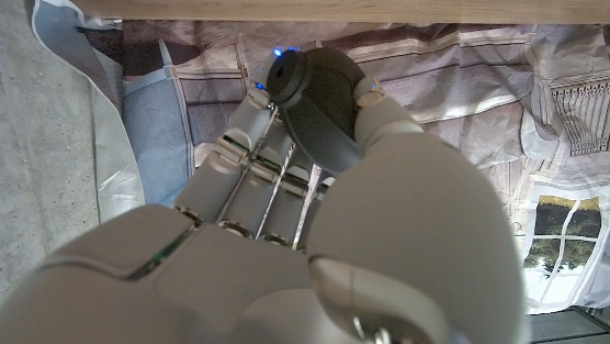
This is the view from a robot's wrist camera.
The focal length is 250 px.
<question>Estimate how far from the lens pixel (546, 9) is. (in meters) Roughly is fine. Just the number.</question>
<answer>0.56</answer>
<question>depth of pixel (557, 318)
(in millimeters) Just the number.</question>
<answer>1692</answer>
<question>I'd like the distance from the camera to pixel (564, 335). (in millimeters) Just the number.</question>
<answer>1675</answer>
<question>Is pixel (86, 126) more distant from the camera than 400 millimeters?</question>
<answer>Yes.</answer>
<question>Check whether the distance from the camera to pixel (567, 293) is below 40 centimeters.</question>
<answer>No.</answer>
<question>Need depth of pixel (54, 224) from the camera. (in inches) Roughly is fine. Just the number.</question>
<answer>17</answer>
